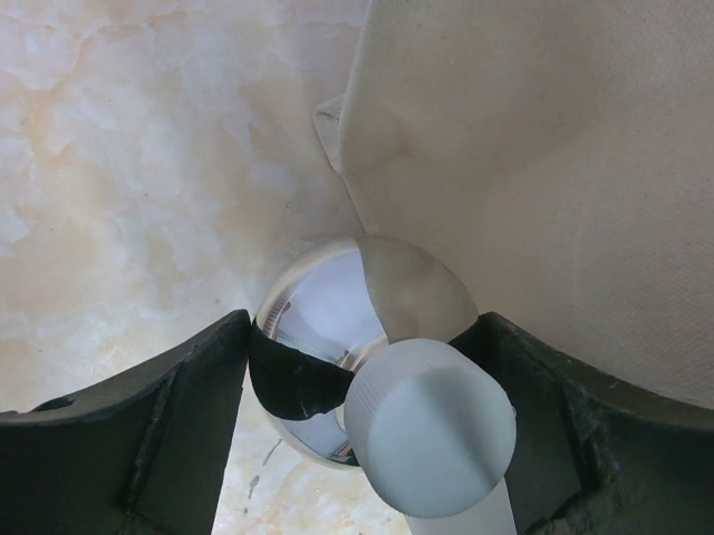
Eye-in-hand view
Prompt: Looking at this photo, what's the depth of the silver cap @ (430, 424)?
Response: about 0.080 m

Prompt: Is the spot at (283, 120) less than 0.15 m from the camera? Yes or no?
Response: no

Prompt: In this picture, how far from the camera is the spot at (470, 466)?
Response: about 0.081 m

